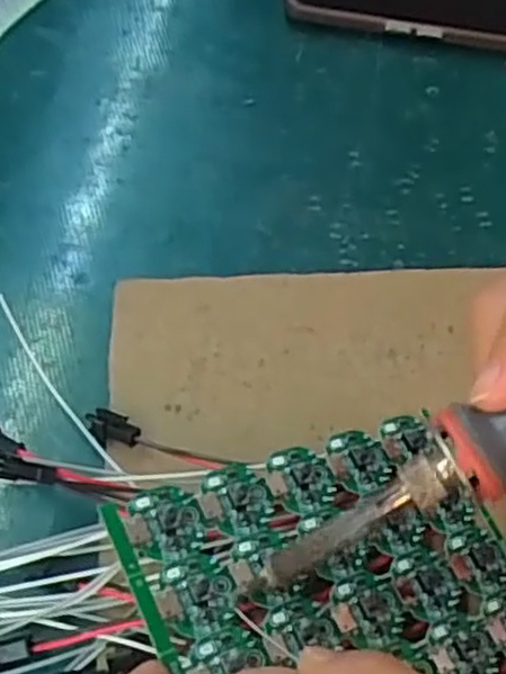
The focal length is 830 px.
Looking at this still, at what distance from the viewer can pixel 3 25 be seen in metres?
0.375

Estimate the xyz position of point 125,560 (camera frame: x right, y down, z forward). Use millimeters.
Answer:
(-34, 60, 218)

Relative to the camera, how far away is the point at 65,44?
37.1 centimetres

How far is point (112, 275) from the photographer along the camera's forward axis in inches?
12.44

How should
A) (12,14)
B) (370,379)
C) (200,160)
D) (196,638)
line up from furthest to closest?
1. (12,14)
2. (200,160)
3. (370,379)
4. (196,638)

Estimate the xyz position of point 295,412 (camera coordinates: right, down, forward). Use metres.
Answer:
(0.015, 0.026, 0.285)

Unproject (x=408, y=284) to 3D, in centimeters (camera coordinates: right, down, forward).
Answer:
(5.9, -2.0, 31.1)

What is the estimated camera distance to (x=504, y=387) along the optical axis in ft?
0.659

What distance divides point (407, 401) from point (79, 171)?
0.160m

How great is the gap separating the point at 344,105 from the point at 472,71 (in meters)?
0.061

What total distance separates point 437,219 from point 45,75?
6.90 inches

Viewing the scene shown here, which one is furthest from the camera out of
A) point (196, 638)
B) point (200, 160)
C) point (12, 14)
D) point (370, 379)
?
point (12, 14)

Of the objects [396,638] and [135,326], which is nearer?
[396,638]

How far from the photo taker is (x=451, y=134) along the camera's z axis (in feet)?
1.141

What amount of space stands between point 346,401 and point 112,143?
0.147 m

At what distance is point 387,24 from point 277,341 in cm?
16.2

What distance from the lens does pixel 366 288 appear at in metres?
0.311

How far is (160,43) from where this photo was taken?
373 millimetres

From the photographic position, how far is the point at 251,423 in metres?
0.283

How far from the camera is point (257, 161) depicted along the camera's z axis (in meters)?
0.342

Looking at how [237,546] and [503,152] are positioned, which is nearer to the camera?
[237,546]

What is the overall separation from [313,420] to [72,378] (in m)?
0.086

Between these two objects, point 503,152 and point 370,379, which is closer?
point 370,379
